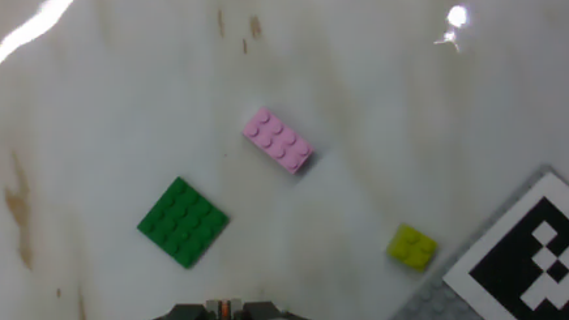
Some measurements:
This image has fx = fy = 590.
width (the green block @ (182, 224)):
3.2 centimeters
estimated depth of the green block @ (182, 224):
28.1 centimeters
